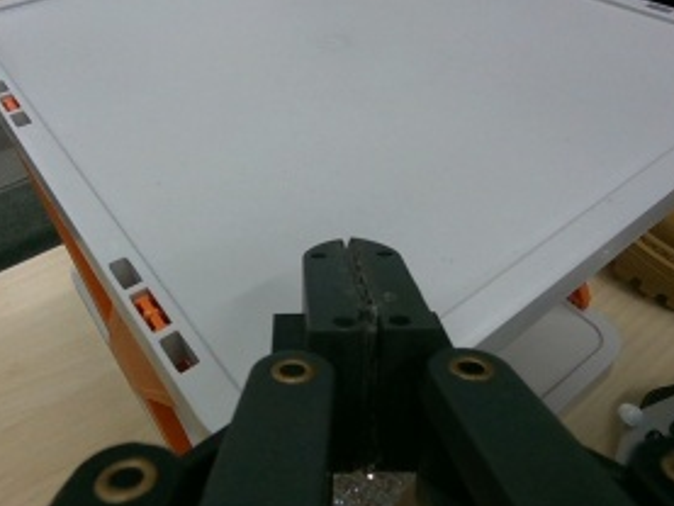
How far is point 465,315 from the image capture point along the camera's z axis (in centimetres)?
9.6

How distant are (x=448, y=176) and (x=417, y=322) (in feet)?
0.259

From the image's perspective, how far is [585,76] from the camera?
18.3 cm

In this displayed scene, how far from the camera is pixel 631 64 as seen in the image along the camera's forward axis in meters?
0.188

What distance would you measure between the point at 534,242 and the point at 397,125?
2.52 inches

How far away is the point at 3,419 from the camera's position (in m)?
0.272

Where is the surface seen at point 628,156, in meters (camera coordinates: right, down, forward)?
(0.082, -0.027, 0.152)

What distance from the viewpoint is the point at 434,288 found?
102 mm

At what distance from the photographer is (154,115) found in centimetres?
16.7

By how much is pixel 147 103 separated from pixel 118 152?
2.7cm

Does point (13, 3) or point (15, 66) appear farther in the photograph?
point (13, 3)

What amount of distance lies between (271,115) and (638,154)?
108 millimetres

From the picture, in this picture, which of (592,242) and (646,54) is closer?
(592,242)

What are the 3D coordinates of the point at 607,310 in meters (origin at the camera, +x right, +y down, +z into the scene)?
(0.164, 0.035, 0.331)

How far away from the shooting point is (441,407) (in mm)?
66

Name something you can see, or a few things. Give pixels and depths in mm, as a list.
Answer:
- lid [375,115]: 168 mm

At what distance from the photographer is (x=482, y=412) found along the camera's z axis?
0.206 ft

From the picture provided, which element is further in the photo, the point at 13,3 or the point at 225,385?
the point at 13,3
